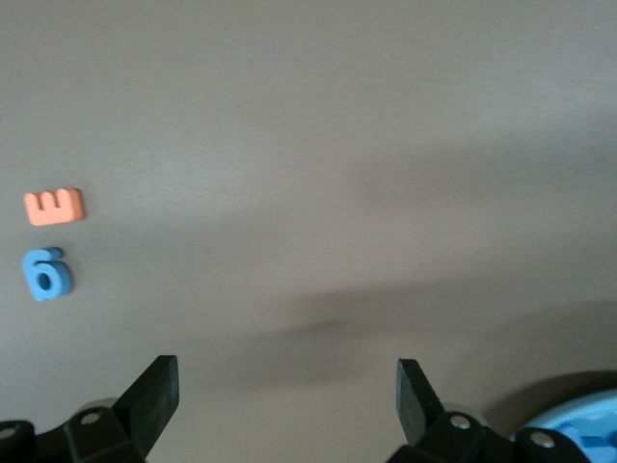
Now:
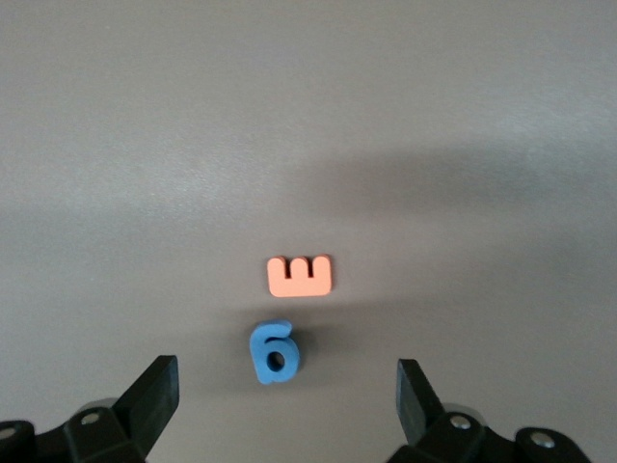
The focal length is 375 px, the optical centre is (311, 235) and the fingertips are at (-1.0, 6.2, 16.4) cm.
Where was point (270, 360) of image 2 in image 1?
[40, 281]
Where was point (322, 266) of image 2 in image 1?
[64, 198]
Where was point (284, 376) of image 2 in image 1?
[53, 294]
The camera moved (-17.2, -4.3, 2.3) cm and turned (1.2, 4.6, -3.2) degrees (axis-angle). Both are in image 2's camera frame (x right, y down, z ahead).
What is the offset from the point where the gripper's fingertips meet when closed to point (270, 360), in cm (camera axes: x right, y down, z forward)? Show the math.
In image 1: (40, 281)
Lens distortion: small
Corrected for the turn = (40, 281) rotated by (-1.2, -4.6, 3.2) degrees = (-12, 275)
Parallax in x = -12 - 270 = -282 px
Pixels from centre = -12 - 311 = -323 px
Depth = (focal length * move right - pixels from centre * move ahead) / parallax = (375 * (-17.2) - (-323) * 2.3) / (-282) = (-6450 - (-742.9)) / (-282) = -5707.1 / (-282) = 20.2 cm
Right of the camera = (x - centre x) * depth / focal length = (270 - 311) * 20.2 / 375 = -2.2 cm
Down from the camera = (y - centre y) * depth / focal length = (360 - 235) * 20.2 / 375 = 6.7 cm
Offset = (right, down, depth) - fingertips = (-2.2, 6.7, 20.2) - (-1.0, 6.2, 16.4) = (-1.2, 0.5, 3.8) cm
Would closing now pinch that exact spot? no
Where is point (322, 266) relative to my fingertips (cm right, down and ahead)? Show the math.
In image 1: (64, 198)
Lens distortion: small
Corrected for the turn = (64, 198) rotated by (-1.2, -4.6, 3.2) degrees = (21, 189)
Parallax in x = 21 - 322 = -301 px
Pixels from centre = 21 - 311 = -290 px
Depth = (focal length * move right - pixels from centre * move ahead) / parallax = (375 * (-17.2) - (-290) * 2.3) / (-301) = (-6450 - (-667)) / (-301) = -5783 / (-301) = 19.2 cm
Right of the camera = (x - centre x) * depth / focal length = (322 - 311) * 19.2 / 375 = 0.6 cm
Down from the camera = (y - centre y) * depth / focal length = (266 - 235) * 19.2 / 375 = 1.6 cm
Offset = (right, down, depth) - fingertips = (0.6, 1.6, 19.2) - (-1.0, 6.2, 16.4) = (1.6, -4.6, 2.8) cm
Would closing now pinch that exact spot? no
